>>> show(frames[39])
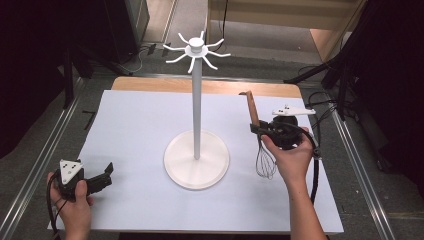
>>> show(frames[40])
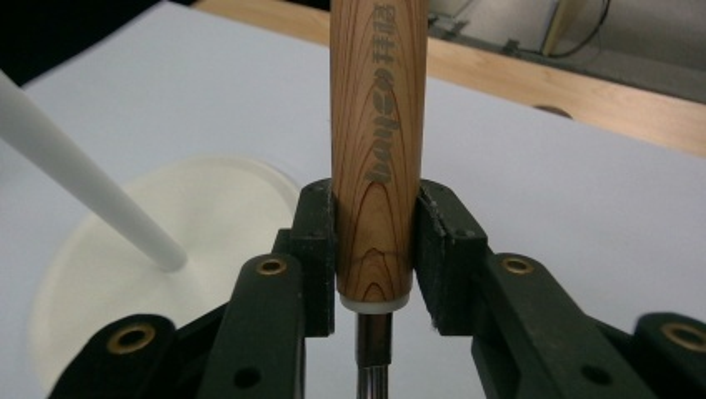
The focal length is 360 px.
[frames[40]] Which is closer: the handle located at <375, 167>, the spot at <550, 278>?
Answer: spot at <550, 278>
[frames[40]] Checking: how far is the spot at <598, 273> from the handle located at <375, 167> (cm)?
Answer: 22.0
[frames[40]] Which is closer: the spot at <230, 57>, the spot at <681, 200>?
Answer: spot at <681, 200>
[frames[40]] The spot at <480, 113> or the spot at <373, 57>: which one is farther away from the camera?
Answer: spot at <480, 113>
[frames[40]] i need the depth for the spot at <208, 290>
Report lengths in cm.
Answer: 25.1
